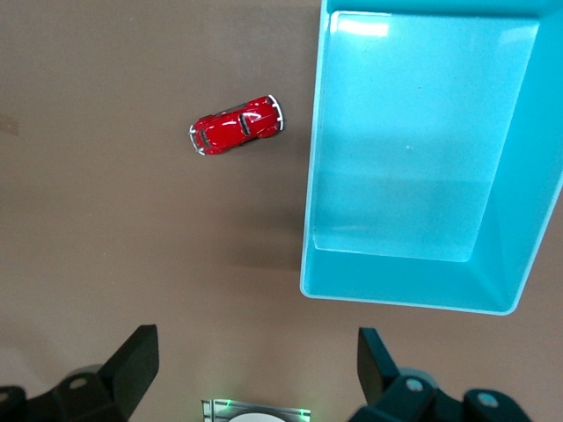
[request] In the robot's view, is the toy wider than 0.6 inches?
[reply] yes
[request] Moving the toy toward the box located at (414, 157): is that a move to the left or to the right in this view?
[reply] right
